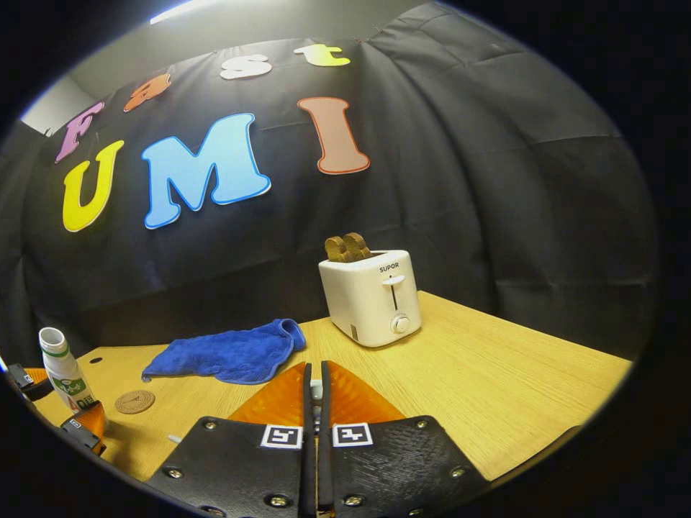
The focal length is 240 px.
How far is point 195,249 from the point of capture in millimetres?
484

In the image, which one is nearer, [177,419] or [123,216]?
[177,419]

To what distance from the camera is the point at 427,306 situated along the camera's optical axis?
505mm

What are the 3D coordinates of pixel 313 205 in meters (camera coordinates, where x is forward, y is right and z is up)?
(0.580, -0.081, 0.160)

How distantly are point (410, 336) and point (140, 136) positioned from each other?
3.114 feet

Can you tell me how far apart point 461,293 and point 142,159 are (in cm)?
104.2

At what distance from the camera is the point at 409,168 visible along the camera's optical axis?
648mm

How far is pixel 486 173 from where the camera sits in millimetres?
486

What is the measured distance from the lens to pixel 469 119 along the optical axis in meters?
0.468

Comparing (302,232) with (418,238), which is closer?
(302,232)

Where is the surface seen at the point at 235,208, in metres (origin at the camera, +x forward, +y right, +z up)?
(0.513, -0.270, 0.146)

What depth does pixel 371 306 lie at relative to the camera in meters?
0.340

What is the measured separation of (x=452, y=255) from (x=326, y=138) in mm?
531

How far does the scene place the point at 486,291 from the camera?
55.7 centimetres

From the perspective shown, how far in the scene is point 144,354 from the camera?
39.5 centimetres

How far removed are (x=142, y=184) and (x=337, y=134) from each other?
0.600 m
